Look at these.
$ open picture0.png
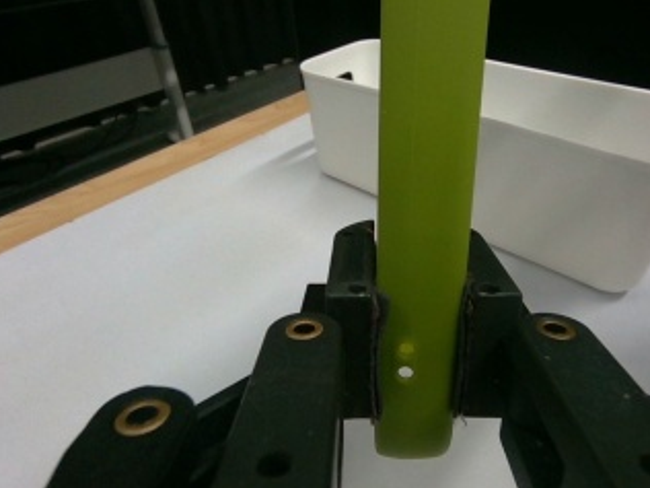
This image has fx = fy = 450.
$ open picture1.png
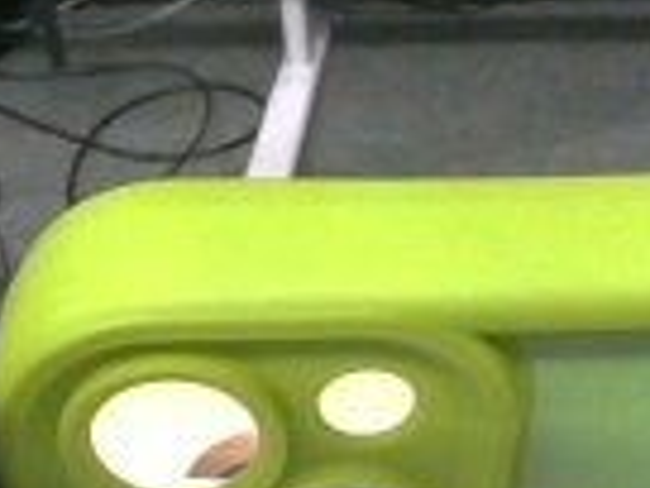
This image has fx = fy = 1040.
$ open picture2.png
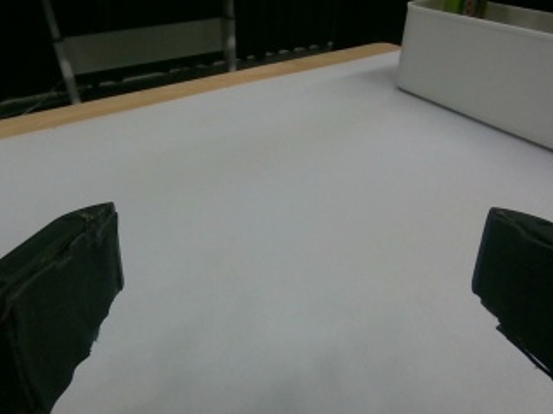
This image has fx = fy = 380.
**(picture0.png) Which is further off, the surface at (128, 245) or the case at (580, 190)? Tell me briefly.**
The surface at (128, 245), I'd say.

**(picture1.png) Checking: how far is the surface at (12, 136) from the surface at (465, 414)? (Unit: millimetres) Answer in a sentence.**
It comes to 1704 millimetres.

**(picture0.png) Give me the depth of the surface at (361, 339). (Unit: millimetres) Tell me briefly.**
About 80 millimetres.

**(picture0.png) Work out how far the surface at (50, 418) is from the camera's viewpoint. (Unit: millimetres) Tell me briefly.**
Approximately 238 millimetres.

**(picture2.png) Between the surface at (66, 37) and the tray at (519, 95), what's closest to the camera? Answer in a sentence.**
The tray at (519, 95) is nearer.

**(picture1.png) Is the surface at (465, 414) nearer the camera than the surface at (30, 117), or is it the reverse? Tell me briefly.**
the surface at (465, 414)

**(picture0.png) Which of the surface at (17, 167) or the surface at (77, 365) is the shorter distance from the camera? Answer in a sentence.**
The surface at (77, 365) is in front.

